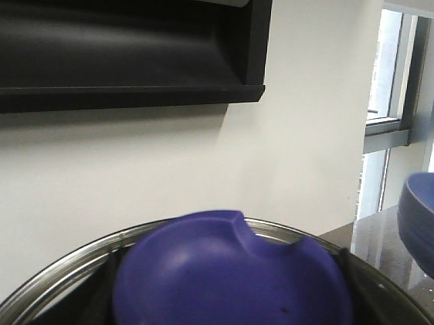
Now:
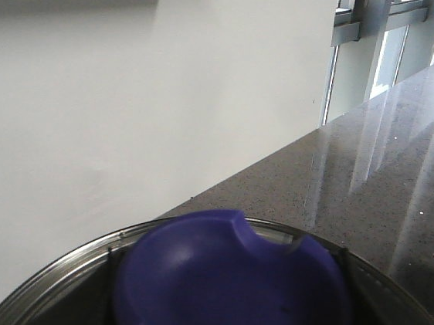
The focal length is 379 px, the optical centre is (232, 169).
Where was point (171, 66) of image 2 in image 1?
[228, 168]
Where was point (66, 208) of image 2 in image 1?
hidden
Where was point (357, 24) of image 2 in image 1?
[406, 131]
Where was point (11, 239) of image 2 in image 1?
hidden
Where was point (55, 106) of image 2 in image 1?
[149, 192]
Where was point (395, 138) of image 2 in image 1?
hidden
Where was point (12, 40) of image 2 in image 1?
[132, 152]
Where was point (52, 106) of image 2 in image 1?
[147, 192]
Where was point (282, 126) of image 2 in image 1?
[318, 217]
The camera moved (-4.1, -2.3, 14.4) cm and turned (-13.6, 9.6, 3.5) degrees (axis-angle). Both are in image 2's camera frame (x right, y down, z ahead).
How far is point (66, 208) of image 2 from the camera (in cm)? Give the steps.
Same point in image 1: hidden, so can't triangulate
Estimated depth ≈ 38.1 cm
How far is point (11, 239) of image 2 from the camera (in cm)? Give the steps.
Same point in image 1: hidden, so can't triangulate
Estimated depth ≈ 35.0 cm
